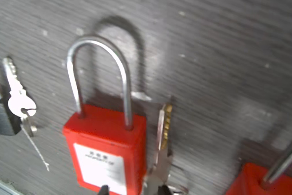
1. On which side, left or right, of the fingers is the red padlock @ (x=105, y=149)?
That's left.
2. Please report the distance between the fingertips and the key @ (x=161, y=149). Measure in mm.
Close to 24 mm.
